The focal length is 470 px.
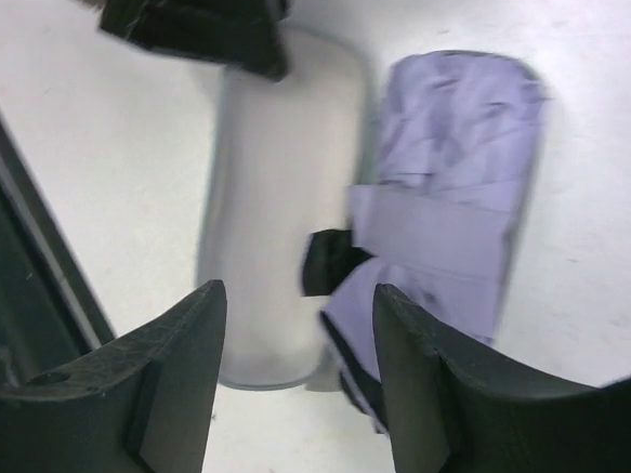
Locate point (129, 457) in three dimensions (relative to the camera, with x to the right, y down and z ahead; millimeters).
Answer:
(-28, 33, 69)

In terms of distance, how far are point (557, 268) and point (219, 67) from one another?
0.217 meters

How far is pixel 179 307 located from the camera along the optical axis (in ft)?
0.382

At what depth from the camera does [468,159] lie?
19.0cm

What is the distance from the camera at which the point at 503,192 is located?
7.38 inches

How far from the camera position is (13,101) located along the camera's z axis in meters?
0.315

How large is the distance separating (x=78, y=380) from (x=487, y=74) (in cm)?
18.0

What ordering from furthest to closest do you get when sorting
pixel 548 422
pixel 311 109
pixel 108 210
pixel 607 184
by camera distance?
pixel 108 210
pixel 311 109
pixel 607 184
pixel 548 422

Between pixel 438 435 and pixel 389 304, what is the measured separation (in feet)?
0.158

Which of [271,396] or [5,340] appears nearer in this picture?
[271,396]

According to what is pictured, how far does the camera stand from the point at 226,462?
0.996ft

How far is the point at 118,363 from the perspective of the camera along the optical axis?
0.081 m

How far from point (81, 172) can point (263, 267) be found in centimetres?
14.1

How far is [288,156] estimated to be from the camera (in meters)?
0.268

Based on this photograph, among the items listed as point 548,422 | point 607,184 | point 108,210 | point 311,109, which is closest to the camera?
point 548,422

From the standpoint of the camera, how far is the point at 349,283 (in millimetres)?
208

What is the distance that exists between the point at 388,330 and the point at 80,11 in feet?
0.958

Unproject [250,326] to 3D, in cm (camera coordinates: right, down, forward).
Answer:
(-3.9, 5.3, 27.8)

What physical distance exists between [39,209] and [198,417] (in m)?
0.270

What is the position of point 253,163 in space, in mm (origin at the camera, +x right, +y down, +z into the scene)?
(-36, -42, 273)

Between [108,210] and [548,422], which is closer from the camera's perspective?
[548,422]

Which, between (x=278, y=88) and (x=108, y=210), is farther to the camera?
(x=108, y=210)

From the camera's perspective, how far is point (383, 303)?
0.433 feet
